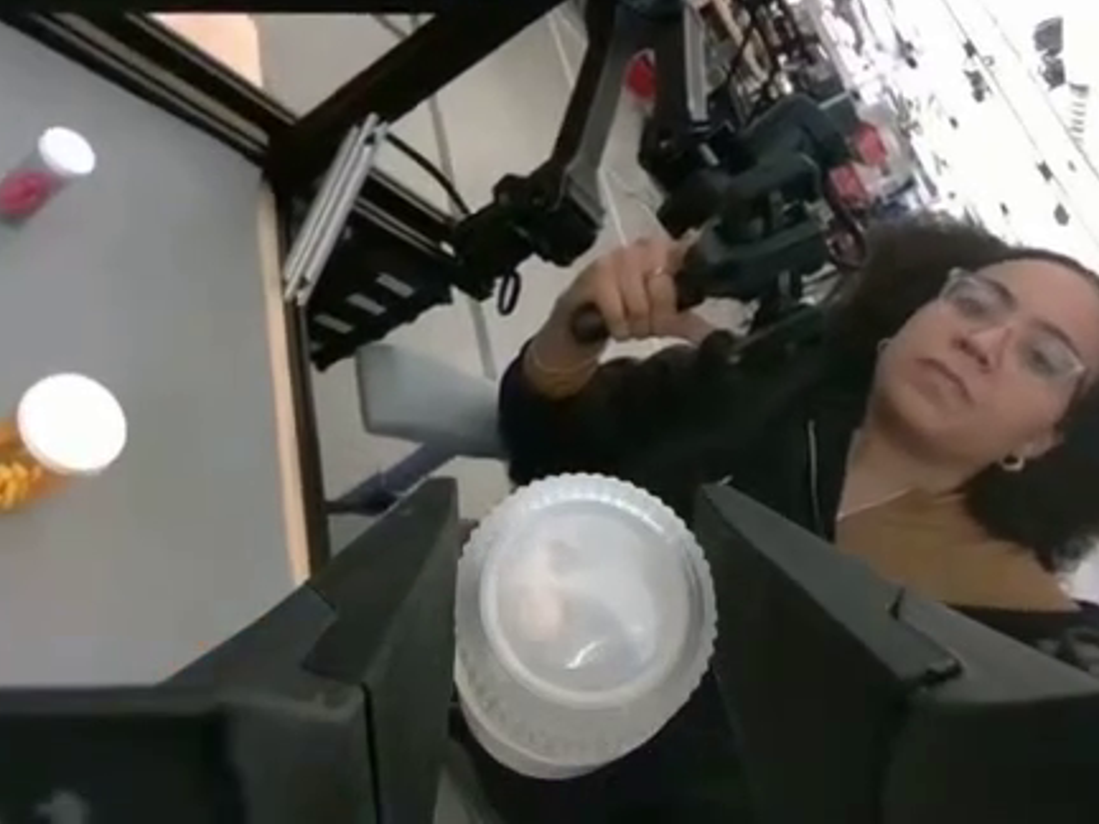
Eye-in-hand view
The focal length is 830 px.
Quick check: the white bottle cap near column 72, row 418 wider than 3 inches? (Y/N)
N
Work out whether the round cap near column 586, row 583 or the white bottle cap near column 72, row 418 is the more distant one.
the white bottle cap
